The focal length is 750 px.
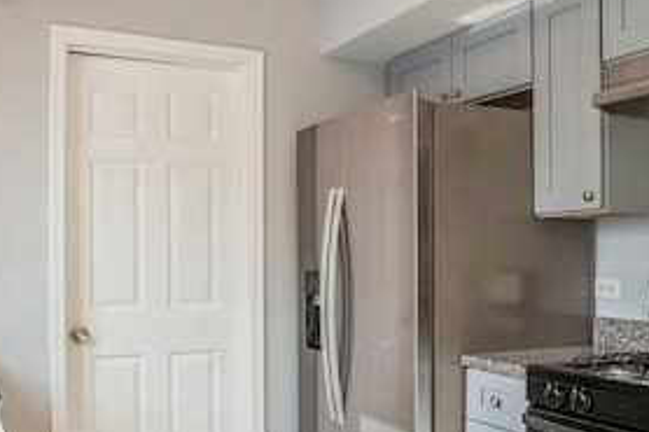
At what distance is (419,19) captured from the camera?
9.83ft

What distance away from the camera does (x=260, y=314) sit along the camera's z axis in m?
3.21

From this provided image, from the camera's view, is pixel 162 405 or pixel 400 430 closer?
pixel 400 430

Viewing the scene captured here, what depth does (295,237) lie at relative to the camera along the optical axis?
333 cm

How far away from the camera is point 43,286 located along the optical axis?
9.39ft

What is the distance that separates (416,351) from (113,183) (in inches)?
56.7

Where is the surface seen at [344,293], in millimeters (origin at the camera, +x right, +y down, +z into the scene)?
(73, 304, 2867)

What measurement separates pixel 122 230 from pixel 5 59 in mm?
776

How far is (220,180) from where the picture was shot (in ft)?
10.7

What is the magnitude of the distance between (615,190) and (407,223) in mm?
665

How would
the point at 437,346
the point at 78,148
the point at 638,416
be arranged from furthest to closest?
the point at 78,148 → the point at 437,346 → the point at 638,416

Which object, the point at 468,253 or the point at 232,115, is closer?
the point at 468,253

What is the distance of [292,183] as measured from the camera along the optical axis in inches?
132

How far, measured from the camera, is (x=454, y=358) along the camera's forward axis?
2538mm

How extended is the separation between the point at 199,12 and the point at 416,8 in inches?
37.3

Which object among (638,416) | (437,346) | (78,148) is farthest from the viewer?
(78,148)

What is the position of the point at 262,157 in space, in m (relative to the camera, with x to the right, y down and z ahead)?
(-0.27, -0.24, 3.29)

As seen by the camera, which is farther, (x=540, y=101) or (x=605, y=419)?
(x=540, y=101)

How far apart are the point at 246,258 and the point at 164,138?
608mm

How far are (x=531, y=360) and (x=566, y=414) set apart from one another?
12.6 inches

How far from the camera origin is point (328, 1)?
11.3 ft

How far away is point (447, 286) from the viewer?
2.54m

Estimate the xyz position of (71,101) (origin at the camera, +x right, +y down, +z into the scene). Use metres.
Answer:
(-1.02, -0.45, 3.04)
